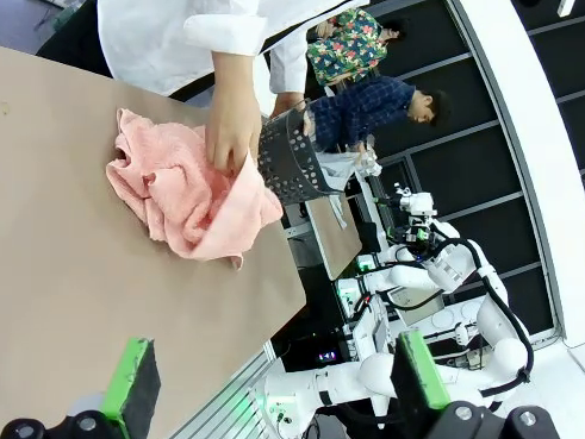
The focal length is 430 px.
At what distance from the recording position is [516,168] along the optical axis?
4.446m

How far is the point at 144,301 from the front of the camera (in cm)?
62.6

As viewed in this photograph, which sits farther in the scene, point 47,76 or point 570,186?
point 570,186

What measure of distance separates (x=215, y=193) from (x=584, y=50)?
15.962ft

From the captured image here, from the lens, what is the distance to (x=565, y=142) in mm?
4007

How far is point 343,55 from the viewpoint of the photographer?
303.6cm

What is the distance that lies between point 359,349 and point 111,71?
182.2cm

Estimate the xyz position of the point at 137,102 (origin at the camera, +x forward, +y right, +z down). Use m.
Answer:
(0.769, -0.294, -0.224)

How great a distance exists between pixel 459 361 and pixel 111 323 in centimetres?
487.8

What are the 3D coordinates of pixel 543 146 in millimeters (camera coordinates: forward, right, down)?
(4098, 2724, -791)

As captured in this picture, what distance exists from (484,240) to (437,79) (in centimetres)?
195.0

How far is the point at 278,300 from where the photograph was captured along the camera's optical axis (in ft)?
3.676

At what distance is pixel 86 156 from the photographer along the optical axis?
1.946 ft

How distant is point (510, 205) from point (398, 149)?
146.4 cm

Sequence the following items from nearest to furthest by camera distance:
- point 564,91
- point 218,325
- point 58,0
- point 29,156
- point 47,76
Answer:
point 29,156 → point 47,76 → point 218,325 → point 58,0 → point 564,91

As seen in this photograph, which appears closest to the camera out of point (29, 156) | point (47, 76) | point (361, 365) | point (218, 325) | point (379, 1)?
point (29, 156)

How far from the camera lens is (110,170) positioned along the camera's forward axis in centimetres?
63.8

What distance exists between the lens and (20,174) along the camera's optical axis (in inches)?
18.27

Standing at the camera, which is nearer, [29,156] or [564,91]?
[29,156]

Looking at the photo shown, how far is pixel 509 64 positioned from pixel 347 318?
361.2 centimetres

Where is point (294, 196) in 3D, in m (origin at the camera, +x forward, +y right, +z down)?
(1.057, 0.006, -0.055)

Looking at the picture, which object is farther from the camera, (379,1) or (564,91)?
(379,1)

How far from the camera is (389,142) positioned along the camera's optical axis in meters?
4.819
